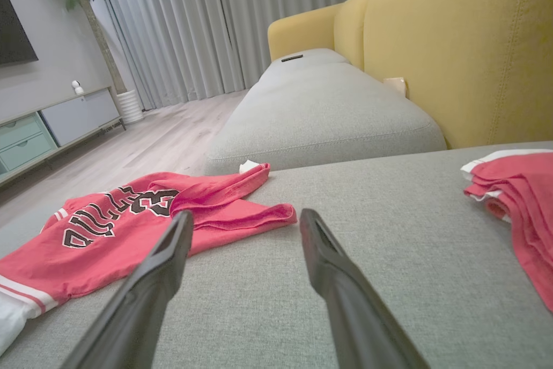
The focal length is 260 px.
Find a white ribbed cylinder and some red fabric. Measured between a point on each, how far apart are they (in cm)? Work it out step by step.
White ribbed cylinder: at (128, 106), depth ≈ 320.9 cm
Red fabric: at (72, 260), depth ≈ 28.2 cm
Offset across the image ≈ 168.7 cm
Depth offset = 320.9 − 28.2 = 292.7 cm
Total distance = √(offset across the image² + depth offset²) = √(168.7² + 292.7²) = 337.8 cm
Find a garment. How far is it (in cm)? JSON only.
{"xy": [100, 233], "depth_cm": 32.9}
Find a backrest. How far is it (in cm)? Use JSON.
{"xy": [479, 40], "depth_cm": 43.9}
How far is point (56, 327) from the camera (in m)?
0.235
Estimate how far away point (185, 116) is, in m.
2.964
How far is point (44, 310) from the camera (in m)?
0.245
